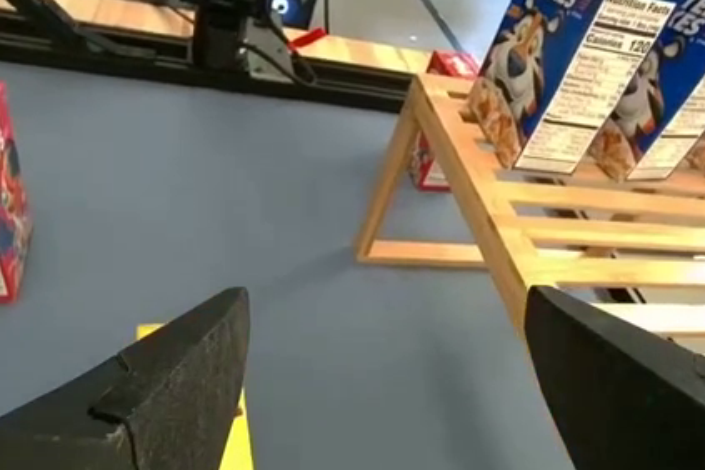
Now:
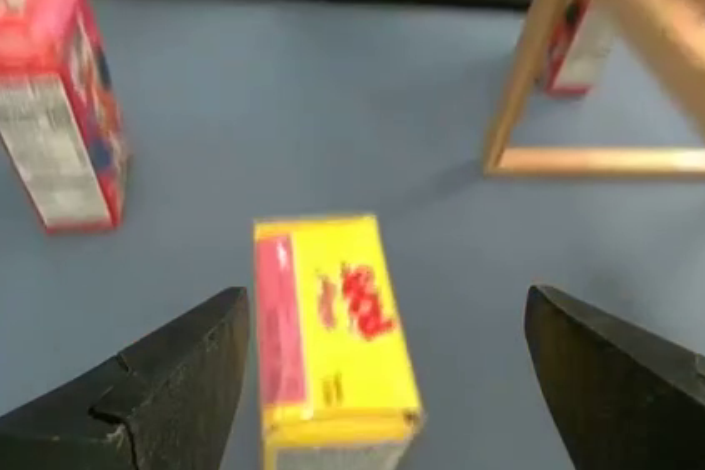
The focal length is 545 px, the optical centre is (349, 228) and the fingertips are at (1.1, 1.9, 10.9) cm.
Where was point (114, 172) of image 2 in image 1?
[15, 251]
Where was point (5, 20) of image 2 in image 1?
out of view
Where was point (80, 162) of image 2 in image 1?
out of view
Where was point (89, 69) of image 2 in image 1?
[0, 161]
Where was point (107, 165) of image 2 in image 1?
[9, 246]
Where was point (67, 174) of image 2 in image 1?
out of view
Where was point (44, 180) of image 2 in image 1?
out of view
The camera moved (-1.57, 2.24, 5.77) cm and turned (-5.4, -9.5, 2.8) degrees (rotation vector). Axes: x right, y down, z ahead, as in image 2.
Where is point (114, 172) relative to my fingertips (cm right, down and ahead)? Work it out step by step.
Same point in image 1: (15, 251)
Lens distortion: small
Corrected for the turn = (15, 251) rotated by (5.4, 9.5, -2.8) degrees = (129, 213)
Disparity in y = 213 - 172 = 41 px
Pixels from centre = 213 - 228 = -15 px
Depth = (focal length * move down - pixels from centre * move ahead) / disparity = (545 * 2.24 - (-15) * 5.77) / 41 = (1220.8 - (-86.55)) / 41 = 1307.35 / 41 = 31.9 cm
Right of the camera = (x - centre x) * depth / focal length = (114 - 349) * 31.9 / 545 = -13.8 cm
Down from the camera = (y - centre y) * depth / focal length = (172 - 228) * 31.9 / 545 = -3.3 cm
From the fingertips = (right, down, depth) - fingertips = (-13.8, -3.3, 31.9) - (1.1, 1.9, 10.9) = (-14.9, -5.2, 21.0) cm
Between the fingers? no
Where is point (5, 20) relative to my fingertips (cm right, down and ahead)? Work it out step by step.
Same point in image 1: out of view, so can't triangulate
Estimated depth ≈ 24.3 cm
Right of the camera ≈ -15.5 cm
Down from the camera ≈ -9.4 cm
From the fingertips = (right, down, depth) - fingertips = (-15.5, -9.4, 24.3) - (1.1, 1.9, 10.9) = (-16.6, -11.3, 13.4) cm
Between the fingers? no
